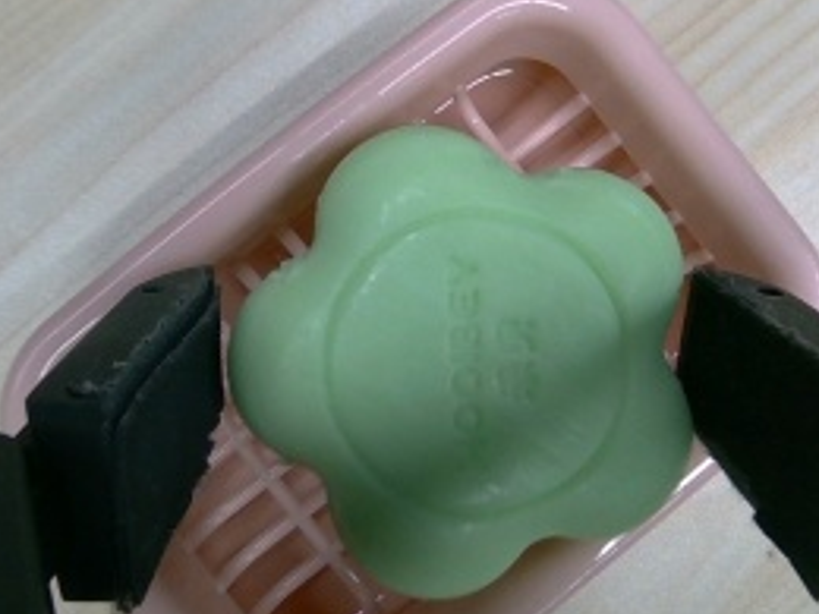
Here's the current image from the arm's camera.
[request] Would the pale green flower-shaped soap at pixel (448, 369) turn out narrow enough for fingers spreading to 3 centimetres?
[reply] No.
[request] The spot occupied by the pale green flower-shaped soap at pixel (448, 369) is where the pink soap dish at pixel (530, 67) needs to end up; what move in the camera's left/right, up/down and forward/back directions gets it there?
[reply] Left by 1.8 centimetres, down by 5.0 centimetres, back by 3.7 centimetres.
